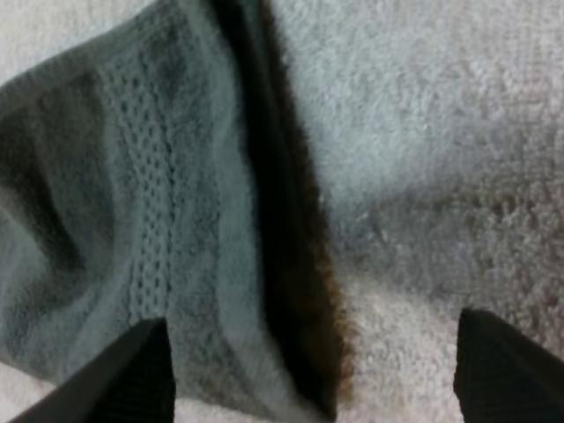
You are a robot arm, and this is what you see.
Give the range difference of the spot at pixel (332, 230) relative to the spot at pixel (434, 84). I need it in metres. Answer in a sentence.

The additional distance from the camera to the spot at pixel (332, 230), beyond the spot at pixel (434, 84), is 0.025 meters.

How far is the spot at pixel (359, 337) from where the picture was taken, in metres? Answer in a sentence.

The distance between the lens and the spot at pixel (359, 337) is 0.160 meters.

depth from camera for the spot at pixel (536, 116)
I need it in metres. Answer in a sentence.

Seen from the camera, the spot at pixel (536, 116) lies at a depth of 0.117 meters.

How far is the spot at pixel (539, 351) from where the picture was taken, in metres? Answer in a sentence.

The distance between the lens and the spot at pixel (539, 351) is 0.087 meters.

